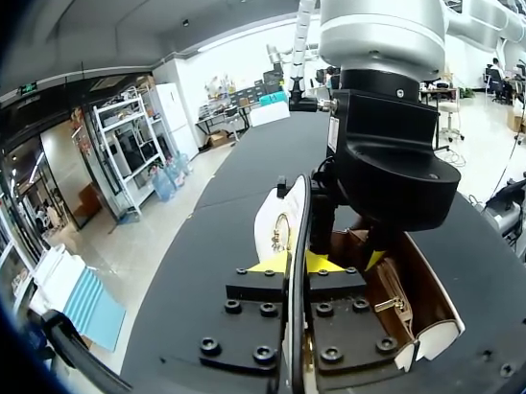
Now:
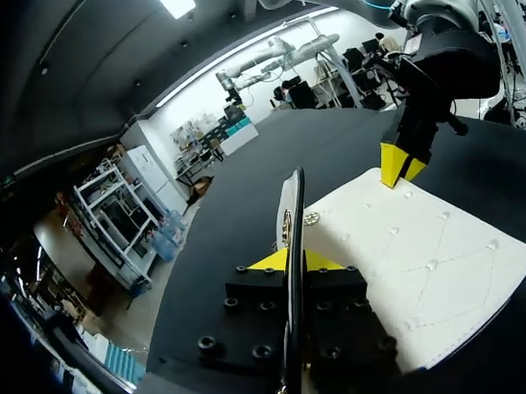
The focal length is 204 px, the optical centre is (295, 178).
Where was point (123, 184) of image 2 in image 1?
[143, 115]
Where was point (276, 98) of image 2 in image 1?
[317, 79]
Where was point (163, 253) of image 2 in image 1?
[160, 191]
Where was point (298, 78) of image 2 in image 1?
hidden
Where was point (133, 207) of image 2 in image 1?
[146, 140]
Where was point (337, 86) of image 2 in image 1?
hidden
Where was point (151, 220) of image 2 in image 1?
[159, 156]
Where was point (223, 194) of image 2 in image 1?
[240, 173]
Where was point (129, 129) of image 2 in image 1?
[164, 64]
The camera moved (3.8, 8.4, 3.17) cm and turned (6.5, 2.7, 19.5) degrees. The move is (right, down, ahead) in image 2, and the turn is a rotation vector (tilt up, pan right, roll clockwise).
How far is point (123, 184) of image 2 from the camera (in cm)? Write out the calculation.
Same point in image 1: (143, 115)
Lens distortion: too large to triangulate
Estimated depth ≈ 292.2 cm
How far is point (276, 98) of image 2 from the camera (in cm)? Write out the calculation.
Same point in image 1: (317, 79)
Lens distortion: too large to triangulate
Estimated depth ≈ 490.9 cm
